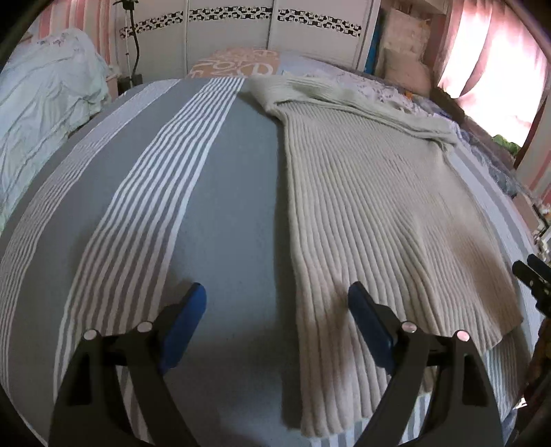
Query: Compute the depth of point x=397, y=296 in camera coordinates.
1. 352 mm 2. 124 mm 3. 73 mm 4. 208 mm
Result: 2
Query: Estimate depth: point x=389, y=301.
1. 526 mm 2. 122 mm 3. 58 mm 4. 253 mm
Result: 2
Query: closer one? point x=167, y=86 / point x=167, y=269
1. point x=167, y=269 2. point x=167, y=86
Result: 1
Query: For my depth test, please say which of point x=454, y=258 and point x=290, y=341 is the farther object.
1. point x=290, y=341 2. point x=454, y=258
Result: 2
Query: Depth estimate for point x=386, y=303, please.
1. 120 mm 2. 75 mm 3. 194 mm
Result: 1
